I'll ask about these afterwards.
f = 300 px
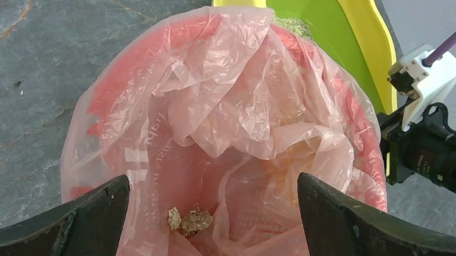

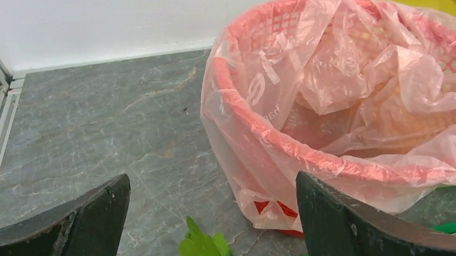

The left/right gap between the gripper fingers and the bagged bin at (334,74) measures 13.9 centimetres right.
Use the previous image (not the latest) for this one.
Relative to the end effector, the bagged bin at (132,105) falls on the left.
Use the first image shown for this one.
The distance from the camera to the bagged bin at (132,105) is 18.5 centimetres.
